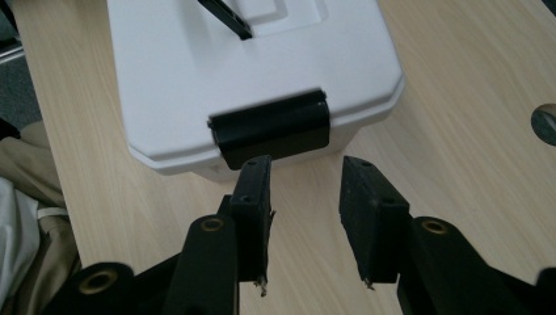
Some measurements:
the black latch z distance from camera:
16.5 cm
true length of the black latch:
6.6 cm
